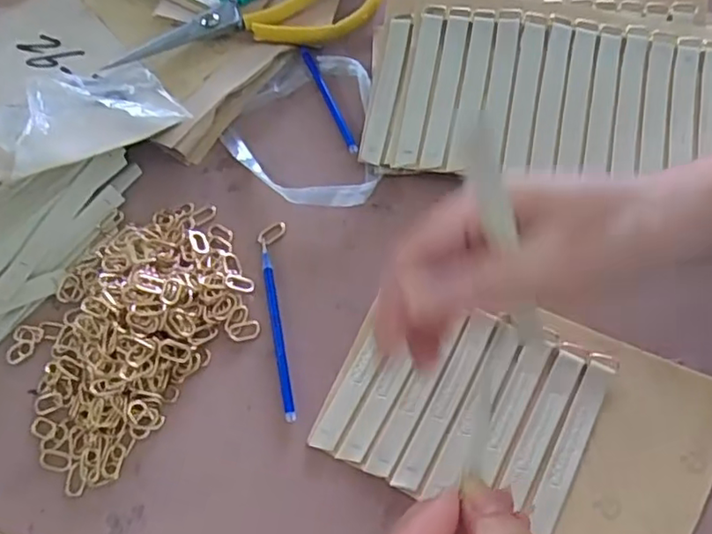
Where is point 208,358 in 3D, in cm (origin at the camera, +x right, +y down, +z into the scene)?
(-8.2, 5.0, 34.8)

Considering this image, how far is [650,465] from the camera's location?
299 mm

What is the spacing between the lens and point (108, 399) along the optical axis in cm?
33.3

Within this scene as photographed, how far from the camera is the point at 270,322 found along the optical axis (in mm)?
353

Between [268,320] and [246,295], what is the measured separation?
2.0 centimetres

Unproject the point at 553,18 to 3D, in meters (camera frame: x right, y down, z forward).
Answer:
(0.119, -0.150, 0.371)

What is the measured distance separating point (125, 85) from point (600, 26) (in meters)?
0.298

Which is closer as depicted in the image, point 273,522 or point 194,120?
point 273,522

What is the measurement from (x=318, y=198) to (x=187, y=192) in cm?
8.9

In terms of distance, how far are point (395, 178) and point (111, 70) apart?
0.665 feet

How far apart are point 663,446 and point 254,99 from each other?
317mm

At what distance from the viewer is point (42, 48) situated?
432mm

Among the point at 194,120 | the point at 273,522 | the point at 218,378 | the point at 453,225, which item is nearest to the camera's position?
the point at 453,225

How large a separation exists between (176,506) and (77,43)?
31.6 cm

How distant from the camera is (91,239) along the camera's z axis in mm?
387

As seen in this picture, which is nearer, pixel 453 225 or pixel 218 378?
pixel 453 225

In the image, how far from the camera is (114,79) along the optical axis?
41.0 cm

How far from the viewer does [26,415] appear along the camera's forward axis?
34.5cm

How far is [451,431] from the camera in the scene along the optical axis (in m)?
0.315

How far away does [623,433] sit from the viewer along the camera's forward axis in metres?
0.306

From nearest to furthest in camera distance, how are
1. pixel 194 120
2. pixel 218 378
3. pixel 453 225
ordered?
pixel 453 225 < pixel 218 378 < pixel 194 120

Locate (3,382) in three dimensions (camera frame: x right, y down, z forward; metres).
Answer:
(-0.196, 0.065, 0.354)

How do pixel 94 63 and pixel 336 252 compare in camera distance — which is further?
pixel 94 63
